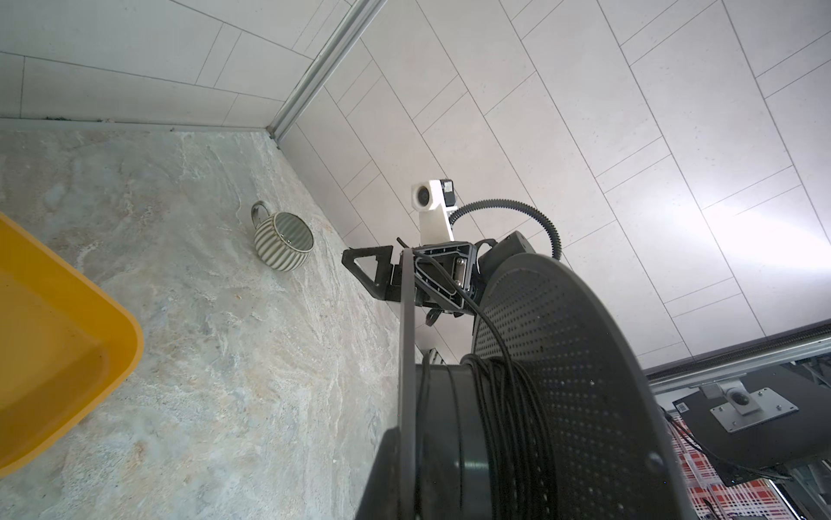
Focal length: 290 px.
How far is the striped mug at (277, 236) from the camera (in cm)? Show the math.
Actual size: about 10.0 cm
Opposite edges: (266, 263), (288, 212)
Apparent size = sqrt((288 - 266)^2 + (263 - 212)^2) = 56 px
Depth = focal length * actual size / apparent size = 290 * 10.0 / 56 = 51.8 cm
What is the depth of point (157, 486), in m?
0.318
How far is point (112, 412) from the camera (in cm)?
31.7
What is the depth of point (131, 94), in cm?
46.0
